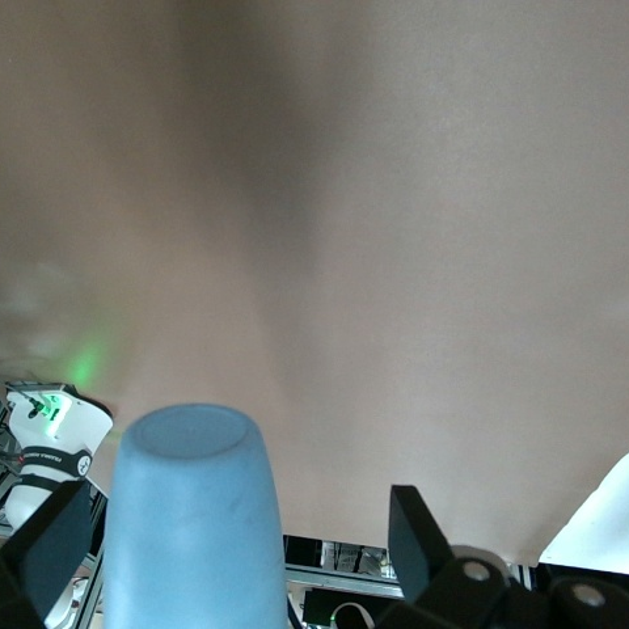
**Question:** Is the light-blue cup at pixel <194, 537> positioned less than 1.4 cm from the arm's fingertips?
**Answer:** No

